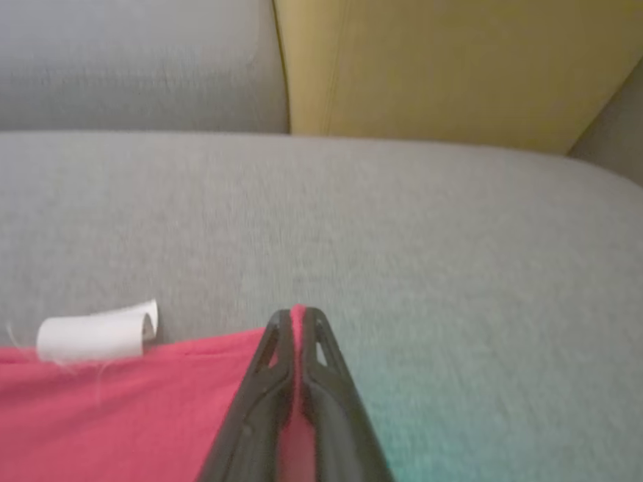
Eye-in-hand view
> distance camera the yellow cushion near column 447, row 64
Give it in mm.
Estimated at 292 mm.
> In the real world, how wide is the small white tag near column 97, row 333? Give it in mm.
About 17 mm.
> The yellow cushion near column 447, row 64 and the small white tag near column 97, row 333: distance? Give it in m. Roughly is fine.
That's roughly 0.33 m.
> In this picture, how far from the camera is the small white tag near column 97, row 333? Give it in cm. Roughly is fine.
Somewhere near 12 cm.
